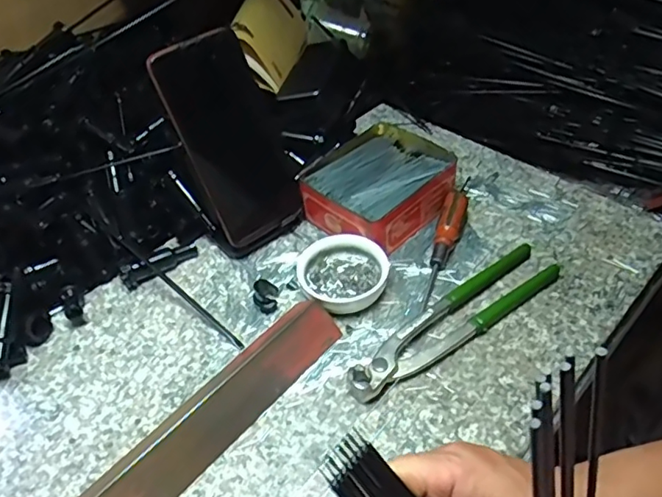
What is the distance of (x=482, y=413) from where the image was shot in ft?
1.29

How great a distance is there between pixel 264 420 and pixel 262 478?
1.63 inches

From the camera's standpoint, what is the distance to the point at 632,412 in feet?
2.83

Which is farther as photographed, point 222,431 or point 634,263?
point 634,263

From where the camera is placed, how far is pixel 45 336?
46.9cm

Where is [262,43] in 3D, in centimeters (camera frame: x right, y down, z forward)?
(-7.3, -21.8, 61.5)

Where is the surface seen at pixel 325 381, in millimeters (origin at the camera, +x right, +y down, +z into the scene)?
(-4, 98, 421)

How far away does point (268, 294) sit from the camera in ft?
1.56

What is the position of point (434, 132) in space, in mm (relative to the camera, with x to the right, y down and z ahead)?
(118, -132, 650)

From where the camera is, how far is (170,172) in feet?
1.73

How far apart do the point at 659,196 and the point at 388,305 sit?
0.31 m

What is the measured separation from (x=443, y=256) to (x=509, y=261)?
5.8 cm

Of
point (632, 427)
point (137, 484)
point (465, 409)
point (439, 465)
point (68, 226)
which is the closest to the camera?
point (439, 465)

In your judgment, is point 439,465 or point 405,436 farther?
point 405,436

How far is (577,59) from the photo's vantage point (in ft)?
1.99

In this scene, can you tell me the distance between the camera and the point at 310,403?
1.341ft

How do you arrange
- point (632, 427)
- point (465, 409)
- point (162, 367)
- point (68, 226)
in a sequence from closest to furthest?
point (465, 409), point (162, 367), point (68, 226), point (632, 427)

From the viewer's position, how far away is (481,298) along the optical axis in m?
0.47

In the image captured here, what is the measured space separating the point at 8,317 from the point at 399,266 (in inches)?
12.34

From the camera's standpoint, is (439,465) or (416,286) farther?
(416,286)

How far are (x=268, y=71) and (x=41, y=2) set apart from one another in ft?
0.79

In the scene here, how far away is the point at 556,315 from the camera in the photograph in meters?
0.45

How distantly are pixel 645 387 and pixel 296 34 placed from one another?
2.384 ft
